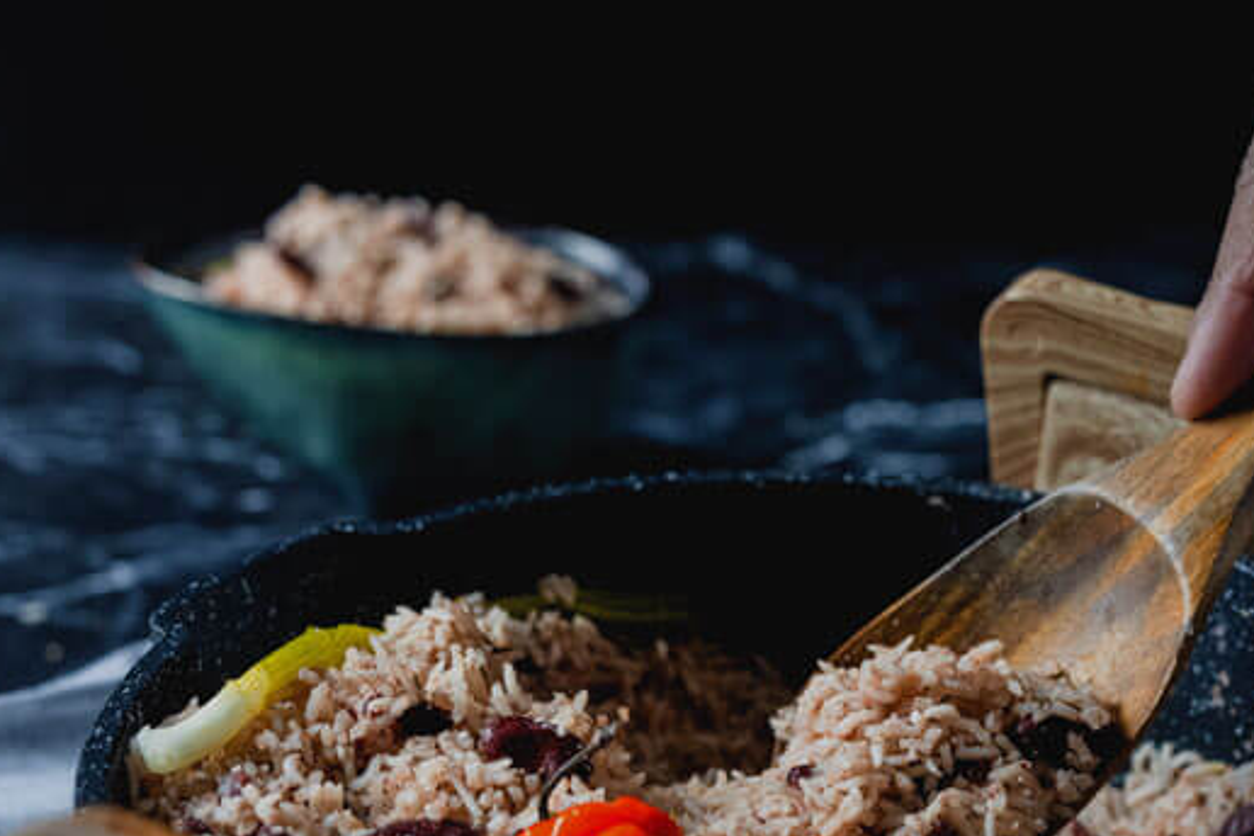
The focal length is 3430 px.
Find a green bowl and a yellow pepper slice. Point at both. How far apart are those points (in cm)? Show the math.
Green bowl: at (407, 382), depth ≈ 89.4 cm
Yellow pepper slice: at (241, 701), depth ≈ 64.8 cm
Difference across the image ≈ 9.2 cm
Depth difference = 89.4 - 64.8 = 24.6 cm
Total distance = √(difference across the image² + depth difference²) = √(9.2² + 24.6²) = 26.3 cm
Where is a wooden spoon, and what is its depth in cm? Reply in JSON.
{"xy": [1165, 513], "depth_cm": 69.1}
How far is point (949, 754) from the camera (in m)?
0.660
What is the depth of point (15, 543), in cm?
95.6
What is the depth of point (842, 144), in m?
1.239
